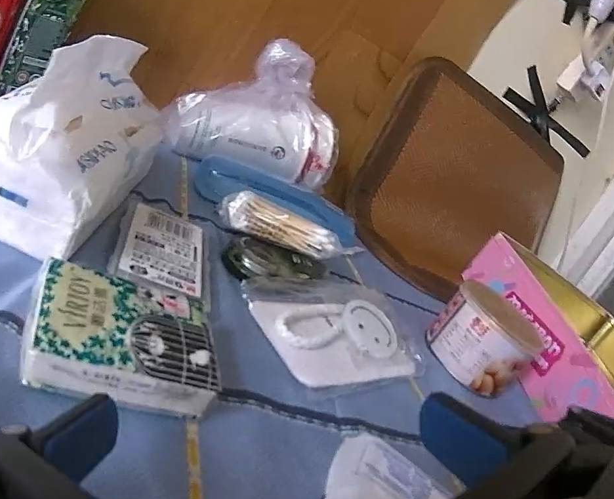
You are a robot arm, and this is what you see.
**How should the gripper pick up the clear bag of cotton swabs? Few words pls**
gently, without crushing the sticks

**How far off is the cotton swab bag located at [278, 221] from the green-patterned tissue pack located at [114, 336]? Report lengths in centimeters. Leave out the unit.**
17.5

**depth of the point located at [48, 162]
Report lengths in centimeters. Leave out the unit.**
19.9

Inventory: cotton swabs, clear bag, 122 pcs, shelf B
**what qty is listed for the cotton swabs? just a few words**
122 pcs

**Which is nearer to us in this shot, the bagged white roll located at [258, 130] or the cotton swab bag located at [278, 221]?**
cotton swab bag

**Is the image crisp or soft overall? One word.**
soft

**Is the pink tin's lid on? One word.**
no

